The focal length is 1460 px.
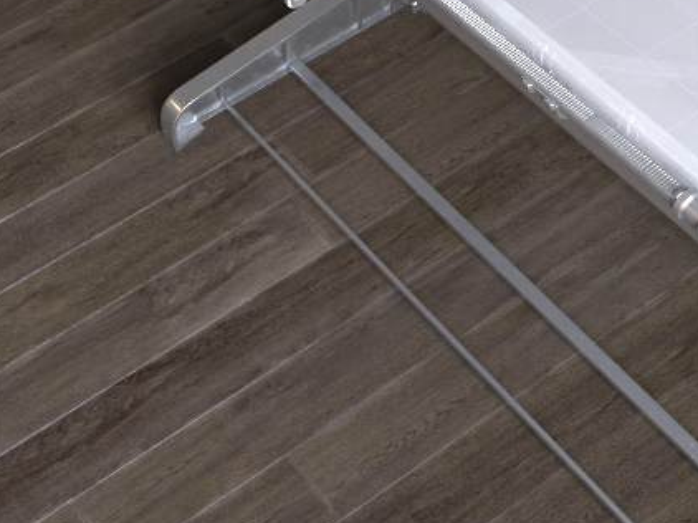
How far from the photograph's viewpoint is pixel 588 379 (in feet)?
5.90

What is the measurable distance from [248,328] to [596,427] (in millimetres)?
454

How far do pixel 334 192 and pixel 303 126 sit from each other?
0.44 ft

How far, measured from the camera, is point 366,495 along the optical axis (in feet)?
5.67

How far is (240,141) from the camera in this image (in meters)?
2.08

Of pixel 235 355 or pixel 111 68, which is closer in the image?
pixel 235 355

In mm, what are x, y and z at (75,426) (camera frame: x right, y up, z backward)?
(-338, -202, -1815)

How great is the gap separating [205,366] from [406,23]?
2.15ft

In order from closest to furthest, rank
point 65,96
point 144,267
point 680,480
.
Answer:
point 680,480 < point 144,267 < point 65,96

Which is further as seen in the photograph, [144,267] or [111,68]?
[111,68]

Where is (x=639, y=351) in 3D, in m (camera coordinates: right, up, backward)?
(0.36, -0.11, -1.82)

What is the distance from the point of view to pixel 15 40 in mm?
2235

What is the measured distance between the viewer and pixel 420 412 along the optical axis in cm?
179

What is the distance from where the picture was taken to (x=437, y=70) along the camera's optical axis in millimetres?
2134

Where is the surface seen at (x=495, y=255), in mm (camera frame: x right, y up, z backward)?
(189, 8, -1899)

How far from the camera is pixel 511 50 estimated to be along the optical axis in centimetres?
106

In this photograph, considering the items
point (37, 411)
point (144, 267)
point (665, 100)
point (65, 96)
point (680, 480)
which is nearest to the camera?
point (665, 100)

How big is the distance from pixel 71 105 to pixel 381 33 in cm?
47

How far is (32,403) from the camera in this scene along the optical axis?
184 cm

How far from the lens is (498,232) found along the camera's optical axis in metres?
1.94

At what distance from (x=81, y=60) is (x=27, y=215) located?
0.98 ft

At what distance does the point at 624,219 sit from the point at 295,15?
55cm
